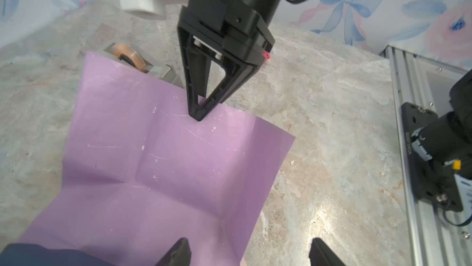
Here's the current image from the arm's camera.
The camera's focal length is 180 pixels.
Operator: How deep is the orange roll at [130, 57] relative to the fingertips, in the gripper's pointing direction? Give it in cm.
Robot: 23.7 centimetres
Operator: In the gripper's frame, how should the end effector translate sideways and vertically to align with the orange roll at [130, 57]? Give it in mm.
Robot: 180 millimetres left, 75 millimetres up
